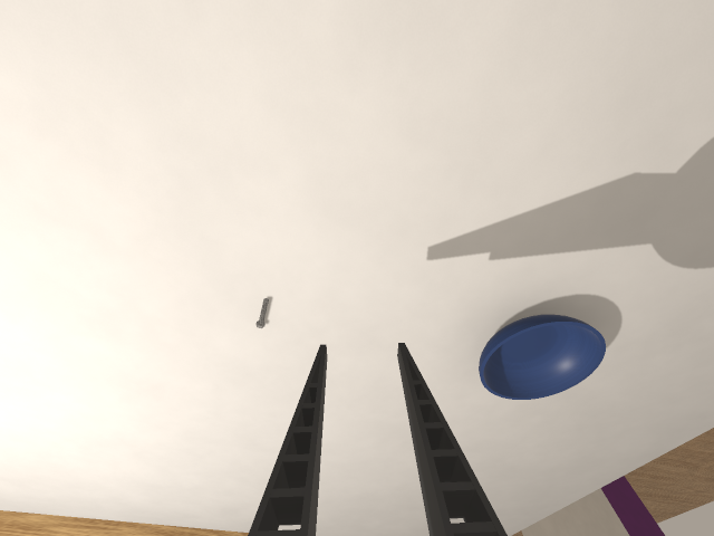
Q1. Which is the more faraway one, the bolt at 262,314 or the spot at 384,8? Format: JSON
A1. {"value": "bolt at 262,314"}

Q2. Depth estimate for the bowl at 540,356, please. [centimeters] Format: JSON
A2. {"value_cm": 25.5}

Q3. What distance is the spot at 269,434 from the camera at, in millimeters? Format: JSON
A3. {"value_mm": 332}

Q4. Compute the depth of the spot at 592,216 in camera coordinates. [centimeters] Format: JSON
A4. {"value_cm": 18.6}

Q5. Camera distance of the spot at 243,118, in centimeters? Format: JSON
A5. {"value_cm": 15.4}

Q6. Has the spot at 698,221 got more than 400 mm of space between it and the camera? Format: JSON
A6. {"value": false}

